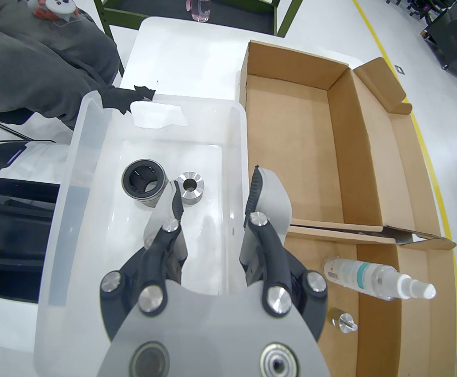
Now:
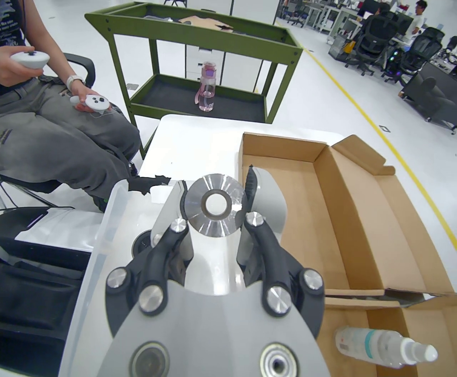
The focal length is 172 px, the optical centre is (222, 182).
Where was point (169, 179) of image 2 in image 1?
[153, 92]
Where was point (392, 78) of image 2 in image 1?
[418, 12]
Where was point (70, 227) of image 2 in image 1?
[53, 161]
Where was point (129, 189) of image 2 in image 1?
[103, 105]
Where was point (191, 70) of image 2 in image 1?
out of view
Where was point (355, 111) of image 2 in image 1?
[373, 45]
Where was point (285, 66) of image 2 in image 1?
out of view
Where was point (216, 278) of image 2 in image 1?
[212, 209]
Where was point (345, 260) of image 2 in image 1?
[344, 197]
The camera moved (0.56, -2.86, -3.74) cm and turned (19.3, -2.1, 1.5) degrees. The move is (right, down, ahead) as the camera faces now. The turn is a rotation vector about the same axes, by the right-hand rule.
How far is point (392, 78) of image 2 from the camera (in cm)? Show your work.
Match in image 1: (418, 12)
Lens distortion: too large to triangulate
Depth ~ 300.3 cm
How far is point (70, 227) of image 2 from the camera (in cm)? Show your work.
Match in image 1: (53, 161)
Lens distortion: too large to triangulate
Depth ~ 52.7 cm
